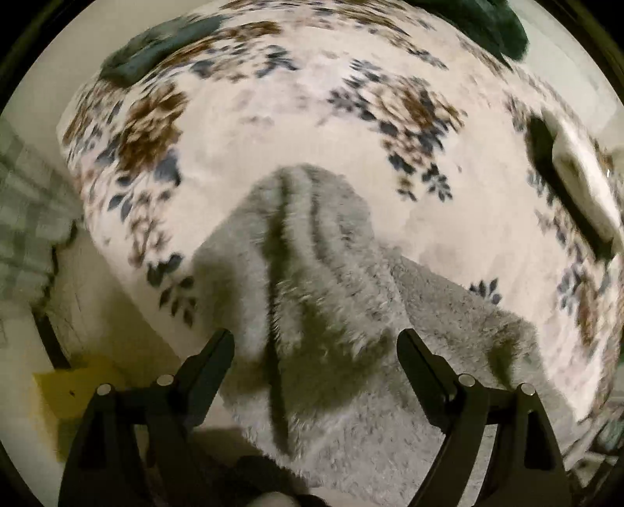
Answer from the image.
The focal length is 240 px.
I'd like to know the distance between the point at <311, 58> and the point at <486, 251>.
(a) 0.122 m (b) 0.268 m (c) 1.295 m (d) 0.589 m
(b) 0.268 m
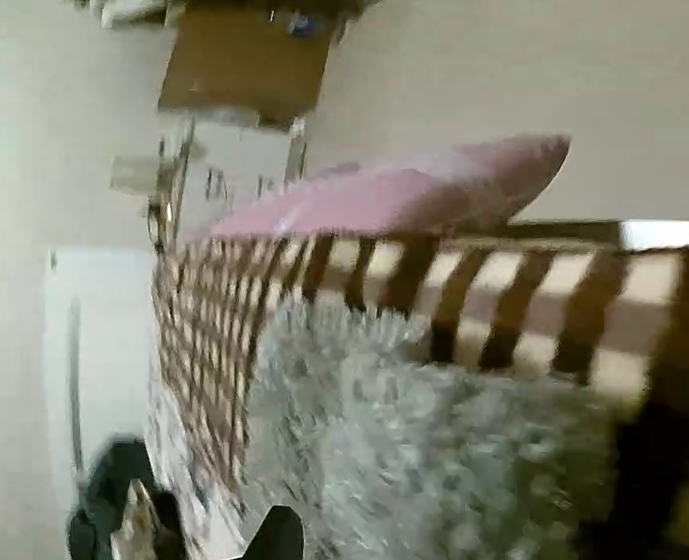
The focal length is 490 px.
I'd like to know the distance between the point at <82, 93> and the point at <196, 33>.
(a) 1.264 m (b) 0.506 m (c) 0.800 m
(b) 0.506 m
